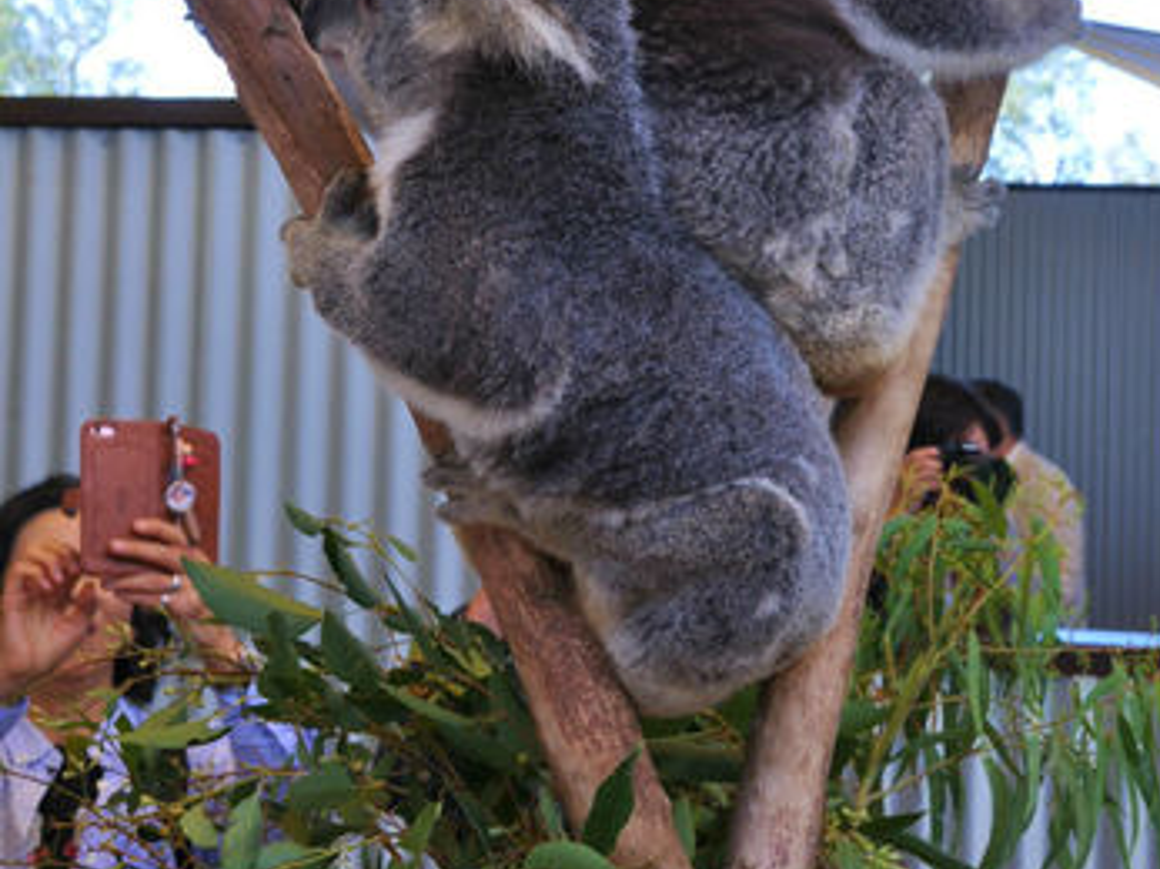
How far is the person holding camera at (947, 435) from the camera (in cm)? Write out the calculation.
Opposite edges: (931, 375), (931, 503)
Real size ≈ 24.7 cm
Size in pixels = 503 - 375 = 128 px
Focal length ≈ 2120 px
Distance from the camera = focal length · real size / size in pixels = 2120 · 24.7 / 128 = 409.1 cm
